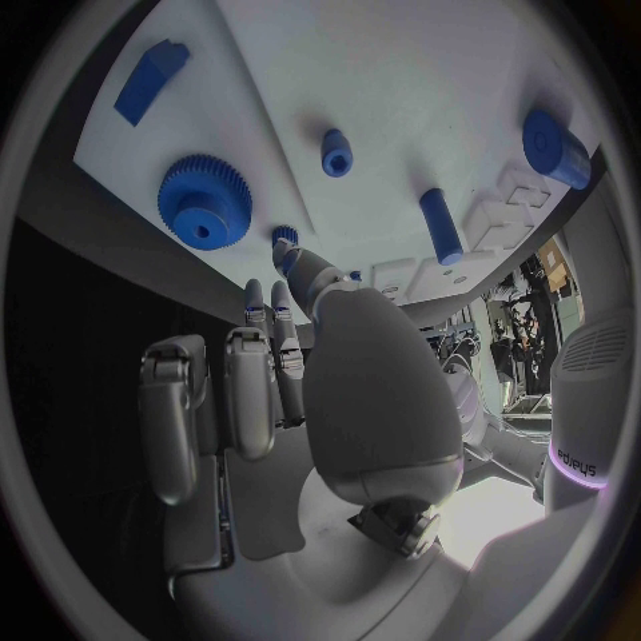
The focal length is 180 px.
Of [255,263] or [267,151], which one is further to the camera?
[255,263]

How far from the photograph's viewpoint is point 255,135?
0.211 ft

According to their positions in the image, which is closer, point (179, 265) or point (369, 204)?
point (369, 204)

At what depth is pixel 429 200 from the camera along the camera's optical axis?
87 millimetres

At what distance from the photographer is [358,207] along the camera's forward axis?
10.1cm

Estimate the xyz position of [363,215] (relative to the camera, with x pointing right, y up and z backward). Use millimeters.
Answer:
(31, 54, -107)

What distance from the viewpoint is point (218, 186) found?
75 millimetres

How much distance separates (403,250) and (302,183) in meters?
0.128

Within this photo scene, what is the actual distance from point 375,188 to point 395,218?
0.030m

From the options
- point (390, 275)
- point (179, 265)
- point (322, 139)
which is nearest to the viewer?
point (322, 139)

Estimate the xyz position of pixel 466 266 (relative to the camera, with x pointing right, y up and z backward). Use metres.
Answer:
(0.199, 0.057, -0.185)

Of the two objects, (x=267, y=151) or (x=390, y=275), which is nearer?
(x=267, y=151)

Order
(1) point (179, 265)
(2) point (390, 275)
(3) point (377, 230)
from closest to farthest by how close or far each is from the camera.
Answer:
1. (3) point (377, 230)
2. (1) point (179, 265)
3. (2) point (390, 275)

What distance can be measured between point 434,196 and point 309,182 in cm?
7.5

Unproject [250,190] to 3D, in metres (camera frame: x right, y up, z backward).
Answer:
(-0.039, 0.062, -0.093)

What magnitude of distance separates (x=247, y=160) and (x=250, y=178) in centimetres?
1.0

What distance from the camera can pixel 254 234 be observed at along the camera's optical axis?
0.128 m

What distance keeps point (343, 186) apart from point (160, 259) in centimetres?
17.6

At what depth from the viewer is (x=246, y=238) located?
0.130 metres

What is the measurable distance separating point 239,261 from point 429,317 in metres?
0.517

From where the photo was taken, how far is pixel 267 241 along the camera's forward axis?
0.450 ft

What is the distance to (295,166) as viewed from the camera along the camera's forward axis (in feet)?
0.240

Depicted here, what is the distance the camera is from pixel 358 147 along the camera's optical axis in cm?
6.6
